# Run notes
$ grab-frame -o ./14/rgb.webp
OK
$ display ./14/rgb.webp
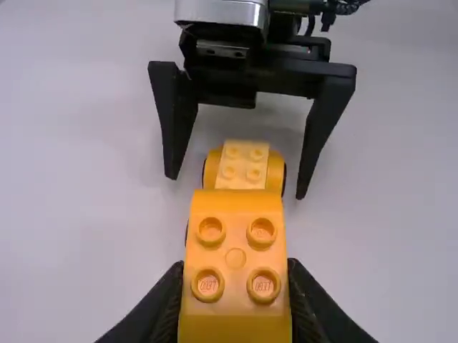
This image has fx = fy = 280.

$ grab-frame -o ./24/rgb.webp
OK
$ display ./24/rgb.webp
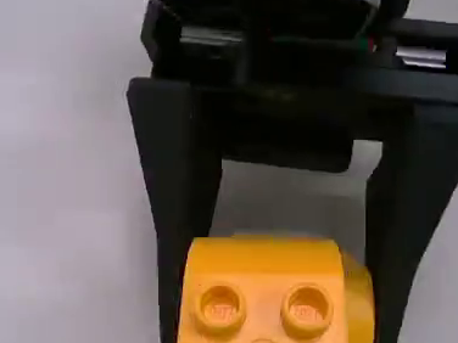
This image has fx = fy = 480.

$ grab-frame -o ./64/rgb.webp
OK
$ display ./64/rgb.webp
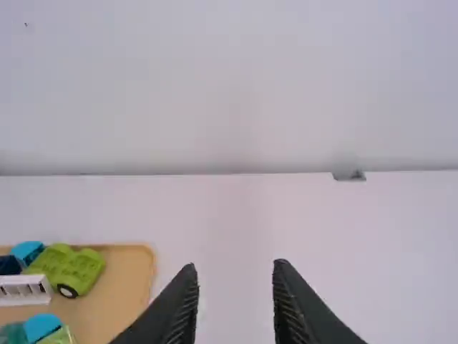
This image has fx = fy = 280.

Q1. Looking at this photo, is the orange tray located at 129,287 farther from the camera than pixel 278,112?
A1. No.

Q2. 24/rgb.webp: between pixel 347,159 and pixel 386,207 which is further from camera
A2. Pixel 347,159.

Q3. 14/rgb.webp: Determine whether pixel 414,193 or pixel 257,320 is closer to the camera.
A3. Pixel 257,320.

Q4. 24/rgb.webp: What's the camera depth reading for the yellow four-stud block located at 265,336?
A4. About 0.086 m.

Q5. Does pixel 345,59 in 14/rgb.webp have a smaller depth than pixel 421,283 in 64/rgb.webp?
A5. Yes.

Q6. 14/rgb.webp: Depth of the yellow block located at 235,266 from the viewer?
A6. About 0.087 m.

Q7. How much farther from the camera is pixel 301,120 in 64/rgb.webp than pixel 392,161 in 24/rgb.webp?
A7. 0.405 m.

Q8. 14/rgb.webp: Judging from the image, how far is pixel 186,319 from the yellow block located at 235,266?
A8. About 0.020 m.

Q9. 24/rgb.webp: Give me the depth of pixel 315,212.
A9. About 0.200 m.

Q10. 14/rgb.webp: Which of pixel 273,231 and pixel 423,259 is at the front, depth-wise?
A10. Pixel 273,231.

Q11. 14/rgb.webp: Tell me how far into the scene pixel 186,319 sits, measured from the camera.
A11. About 0.080 m.

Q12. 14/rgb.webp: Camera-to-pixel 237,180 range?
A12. About 0.180 m.

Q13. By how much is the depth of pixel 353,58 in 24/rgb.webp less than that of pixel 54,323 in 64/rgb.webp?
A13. 0.186 m.

